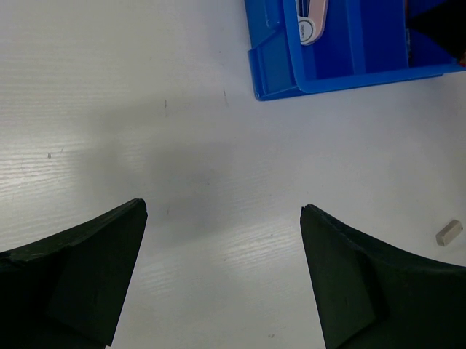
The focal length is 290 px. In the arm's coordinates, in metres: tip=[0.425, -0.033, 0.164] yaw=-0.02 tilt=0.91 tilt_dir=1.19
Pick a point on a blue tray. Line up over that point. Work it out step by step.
Blue tray: at (360, 51)
Spot straight below the gripper: (166, 187)
Offset right in the image ≈ 0.244 m
Offset up in the image ≈ 0.169 m
Image right, in the arm's axes = (cos(yaw), sin(yaw)) = (cos(-0.02), sin(-0.02)) = (1.000, -0.020)
Image up, in the arm's axes = (-sin(yaw), cos(yaw)) = (0.020, 1.000)
Move = offset right × image right + offset up × image up = 0.244 × (1.000, -0.020) + 0.169 × (0.020, 1.000) = (0.247, 0.164) m
New position = tip + move = (0.425, -0.033) + (0.247, 0.164) = (0.672, 0.131) m
Distance to move = √(0.247² + 0.164²) = 0.296 m
Lined up already (within 0.02 m)? 0.296 ≥ 0.02, so no
